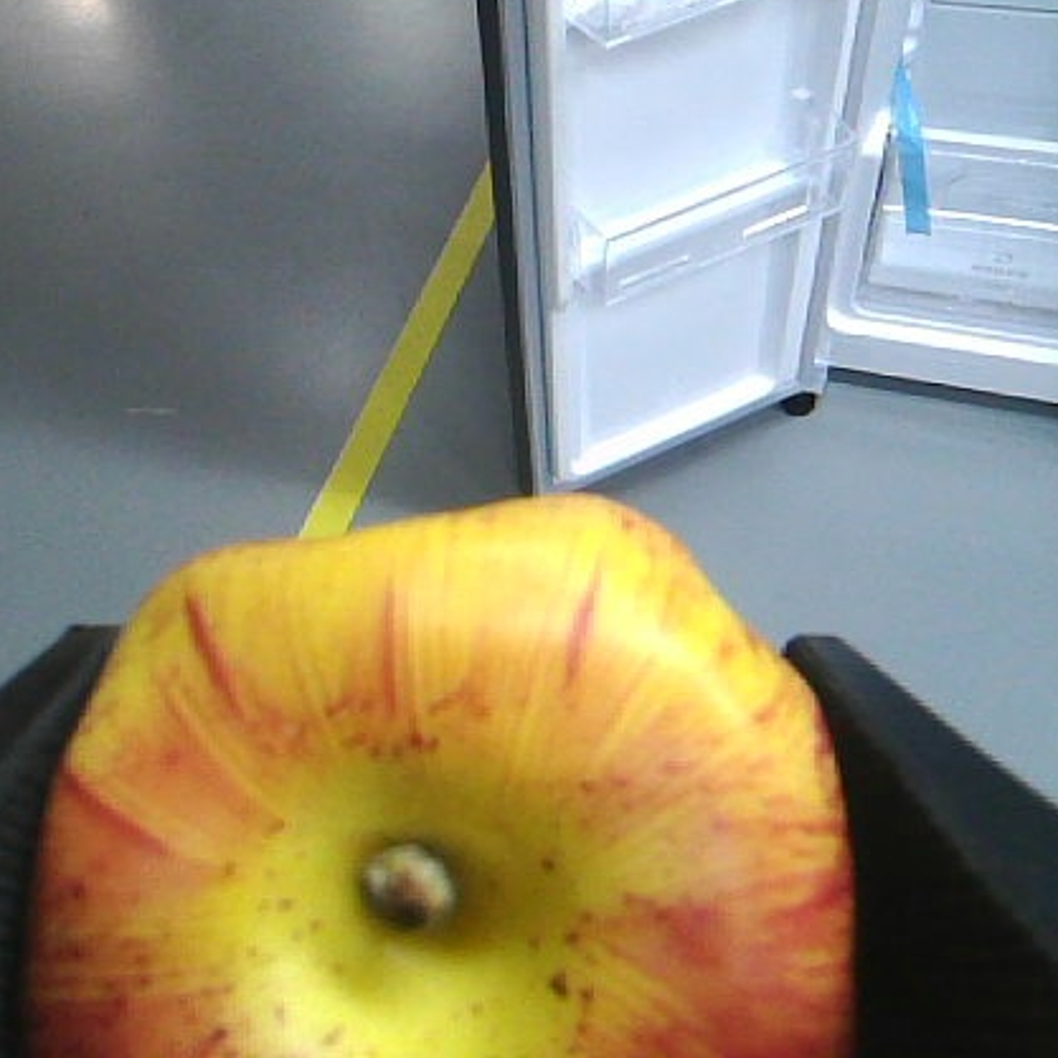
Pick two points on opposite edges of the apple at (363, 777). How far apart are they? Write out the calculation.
True size ≈ 5.7 cm
Endpoints: (57, 777), (835, 777)
Size in the image = 835 − 57 = 778 px
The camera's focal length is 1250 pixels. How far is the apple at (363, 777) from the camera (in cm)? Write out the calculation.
Depth = focal length × true size / size in the image = 1250 × 5.7 / 778 = 9.2 cm
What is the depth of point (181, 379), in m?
1.727
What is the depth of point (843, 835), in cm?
9.3
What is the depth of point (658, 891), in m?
0.087
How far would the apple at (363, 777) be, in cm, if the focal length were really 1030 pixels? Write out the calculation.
Depth = focal length × true size / size in the image = 1030 × 5.7 / 778 = 7.5 cm
